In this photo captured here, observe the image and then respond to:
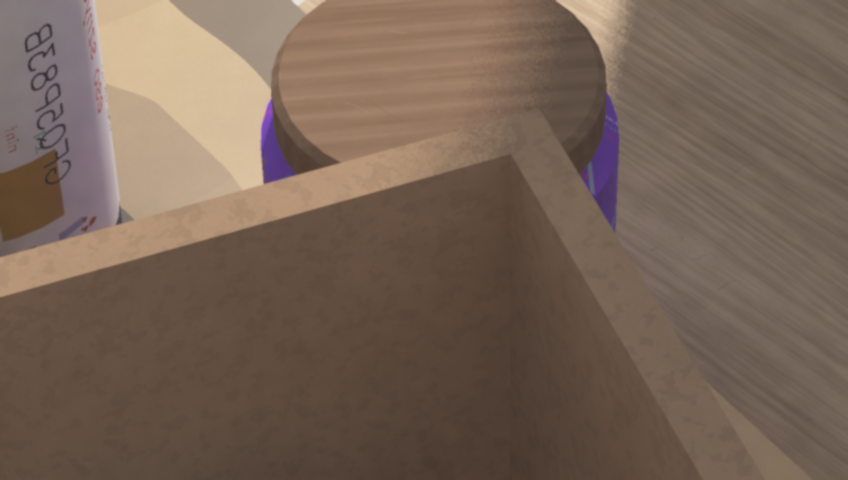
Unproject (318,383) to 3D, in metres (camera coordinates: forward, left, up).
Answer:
(0.661, 0.023, -0.032)

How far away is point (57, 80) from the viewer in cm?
74.4

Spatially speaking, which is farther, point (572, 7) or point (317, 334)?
point (572, 7)

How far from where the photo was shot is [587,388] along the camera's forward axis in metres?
0.63

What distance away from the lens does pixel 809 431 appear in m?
0.80

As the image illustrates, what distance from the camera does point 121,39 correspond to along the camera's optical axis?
0.92 meters

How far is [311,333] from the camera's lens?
2.129 ft

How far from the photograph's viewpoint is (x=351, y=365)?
2.169 ft

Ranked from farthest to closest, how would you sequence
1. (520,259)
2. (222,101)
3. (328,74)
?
(222,101)
(328,74)
(520,259)

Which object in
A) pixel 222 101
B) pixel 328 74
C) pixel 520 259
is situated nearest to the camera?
pixel 520 259

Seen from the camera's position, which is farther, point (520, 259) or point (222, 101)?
point (222, 101)

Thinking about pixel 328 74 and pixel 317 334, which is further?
pixel 328 74

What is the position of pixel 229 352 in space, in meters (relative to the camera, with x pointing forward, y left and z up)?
(0.643, 0.042, -0.024)

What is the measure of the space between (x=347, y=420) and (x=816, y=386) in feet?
0.62

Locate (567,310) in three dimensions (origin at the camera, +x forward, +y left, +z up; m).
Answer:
(0.625, -0.030, -0.015)

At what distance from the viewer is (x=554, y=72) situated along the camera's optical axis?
71.7 cm

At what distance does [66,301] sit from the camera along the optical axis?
0.61 meters

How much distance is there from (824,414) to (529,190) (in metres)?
0.21

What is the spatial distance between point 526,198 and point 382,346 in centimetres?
5.4

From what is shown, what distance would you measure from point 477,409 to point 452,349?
24 mm

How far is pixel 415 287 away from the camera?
651mm

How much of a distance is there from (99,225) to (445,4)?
121 mm
